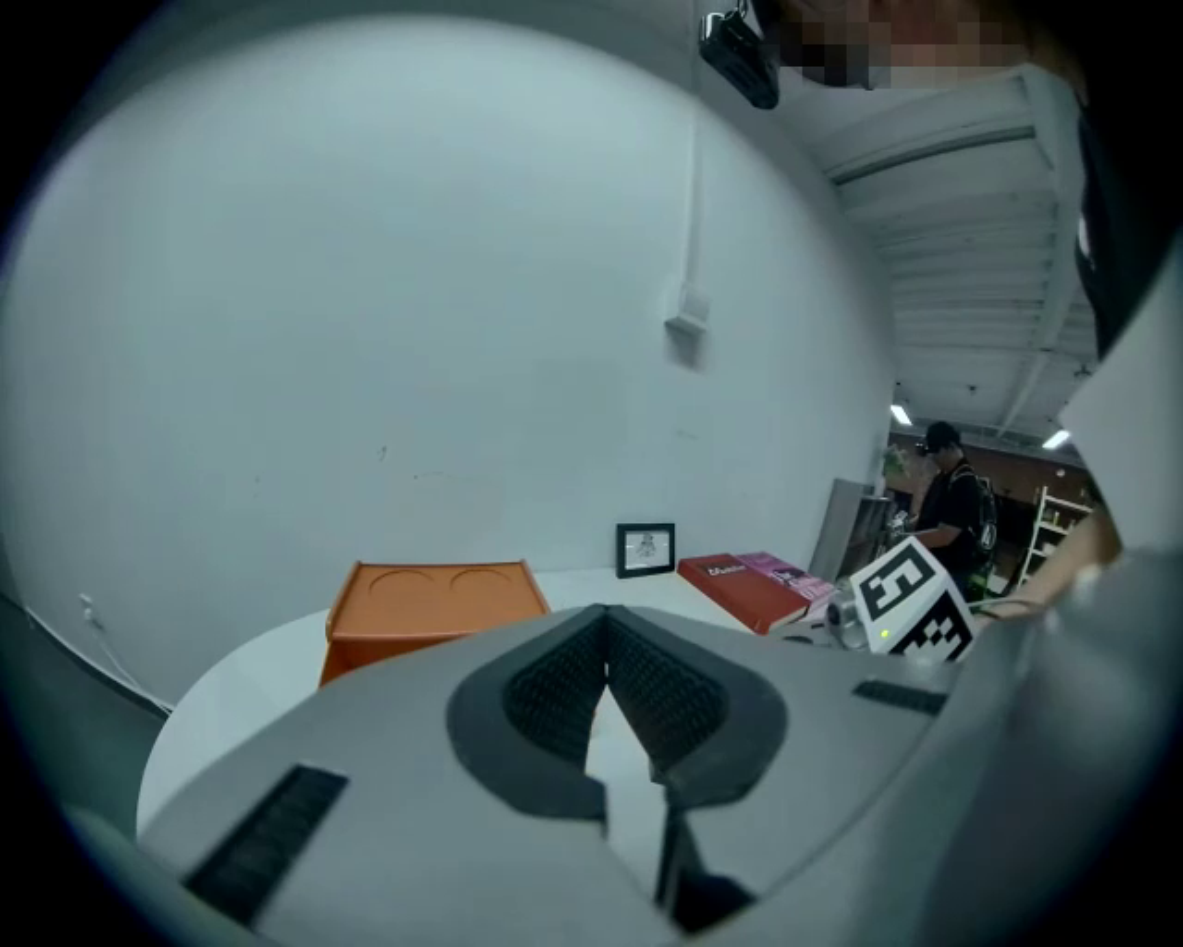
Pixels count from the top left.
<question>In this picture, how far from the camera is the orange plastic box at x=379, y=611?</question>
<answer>~247 mm</answer>
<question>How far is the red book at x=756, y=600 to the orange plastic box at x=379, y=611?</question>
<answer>~603 mm</answer>
